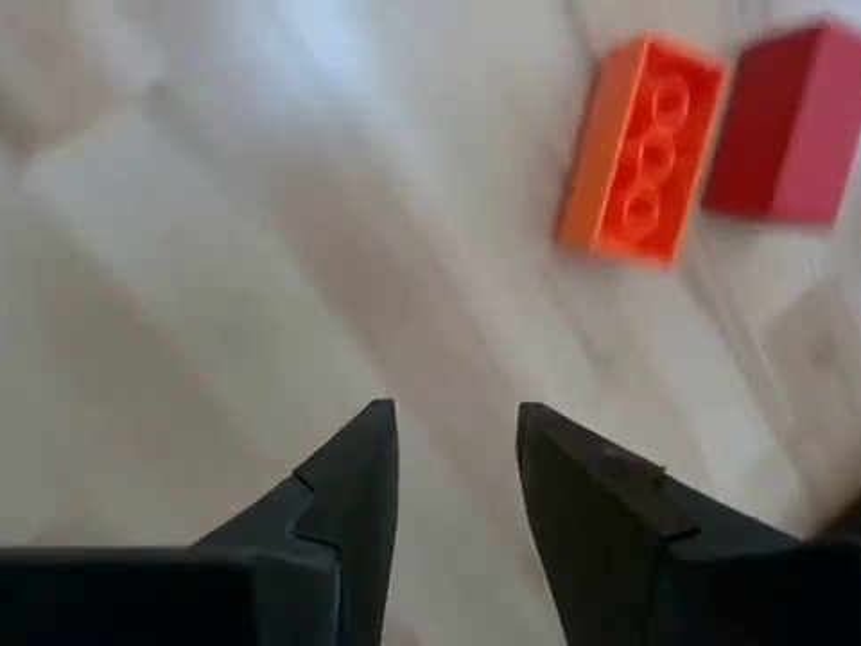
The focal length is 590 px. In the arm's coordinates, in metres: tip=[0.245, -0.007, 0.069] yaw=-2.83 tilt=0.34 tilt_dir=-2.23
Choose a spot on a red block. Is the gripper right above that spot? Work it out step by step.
Red block: at (797, 117)
Going straight down, the gripper lands at: (377, 343)
Gap right in the picture ≈ 0.128 m
Gap up in the picture ≈ 0.070 m
Picture right, in the arm's axes = (cos(yaw), sin(yaw)) = (cos(-2.83), sin(-2.83)) = (-0.952, -0.307)
Picture up, in the arm's axes = (-sin(yaw), cos(yaw)) = (0.307, -0.952)
Move = gap right × picture right + gap up × picture up = 0.128 × (-0.952, -0.307) + 0.070 × (0.307, -0.952) = (-0.100, -0.106) m
Goal = tip + move = (0.245, -0.007) + (-0.100, -0.106) = (0.145, -0.113) m
Length of the move = √((-0.100)² + (-0.106)²) = 0.146 m
Lined up (within 0.02 m)? 0.146 ≥ 0.02, so no
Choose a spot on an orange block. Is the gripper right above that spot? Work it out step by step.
Orange block: at (643, 153)
Going straight down, the gripper lands at: (377, 343)
Gap right in the picture ≈ 0.081 m
Gap up in the picture ≈ 0.059 m
Picture right, in the arm's axes = (cos(yaw), sin(yaw)) = (cos(-2.83), sin(-2.83)) = (-0.952, -0.307)
Picture up, in the arm's axes = (-sin(yaw), cos(yaw)) = (0.307, -0.952)
Move = gap right × picture right + gap up × picture up = 0.081 × (-0.952, -0.307) + 0.059 × (0.307, -0.952) = (-0.059, -0.081) m
Goal = tip + move = (0.245, -0.007) + (-0.059, -0.081) = (0.186, -0.088) m
Length of the move = √((-0.059)² + (-0.081)²) = 0.100 m
Lined up (within 0.02 m)? 0.100 ≥ 0.02, so no
